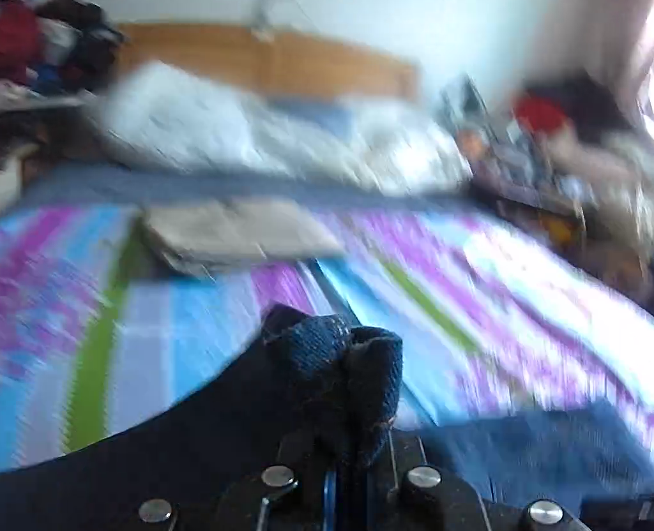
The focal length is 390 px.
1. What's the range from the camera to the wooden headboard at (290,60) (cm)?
151.7 cm
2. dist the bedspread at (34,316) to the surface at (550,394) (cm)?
60.2 cm
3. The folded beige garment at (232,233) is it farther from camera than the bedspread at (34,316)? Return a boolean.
true
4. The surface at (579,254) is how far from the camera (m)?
1.459 m
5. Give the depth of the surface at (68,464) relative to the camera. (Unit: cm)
19.7 cm
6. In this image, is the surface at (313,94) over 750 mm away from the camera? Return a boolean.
true
